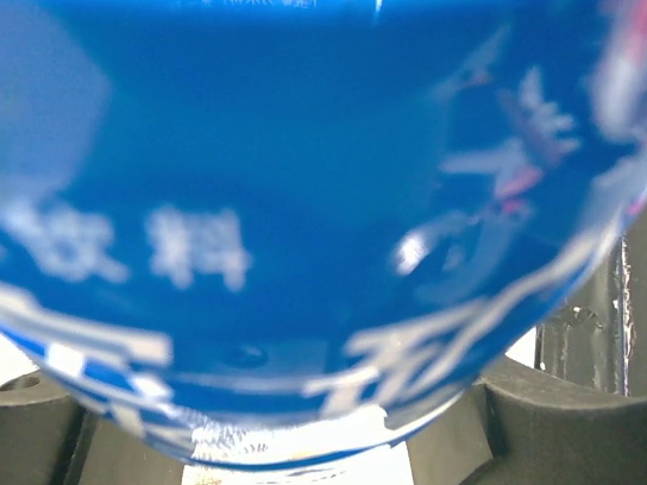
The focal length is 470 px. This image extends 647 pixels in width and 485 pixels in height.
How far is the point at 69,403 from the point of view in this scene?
0.06 metres

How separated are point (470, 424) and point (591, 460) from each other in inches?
1.15

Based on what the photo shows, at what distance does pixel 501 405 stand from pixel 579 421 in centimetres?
1.7

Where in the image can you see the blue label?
(288, 189)

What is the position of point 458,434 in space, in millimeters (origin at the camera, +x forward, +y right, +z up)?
(83, 24, -34)

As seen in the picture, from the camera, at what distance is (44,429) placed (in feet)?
0.19

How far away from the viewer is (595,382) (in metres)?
0.32

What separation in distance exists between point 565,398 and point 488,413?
14mm

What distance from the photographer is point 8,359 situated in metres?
0.22

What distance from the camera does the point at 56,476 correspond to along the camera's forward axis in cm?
6.4

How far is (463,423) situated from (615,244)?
0.32m

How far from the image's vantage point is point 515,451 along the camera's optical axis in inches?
2.53

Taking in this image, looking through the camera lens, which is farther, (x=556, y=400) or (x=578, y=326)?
(x=578, y=326)

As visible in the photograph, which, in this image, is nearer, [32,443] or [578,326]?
[32,443]

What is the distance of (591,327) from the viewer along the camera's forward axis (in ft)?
1.08

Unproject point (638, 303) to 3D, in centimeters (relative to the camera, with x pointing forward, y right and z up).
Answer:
(34.4, 22.6, -4.4)

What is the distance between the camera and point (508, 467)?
67 mm
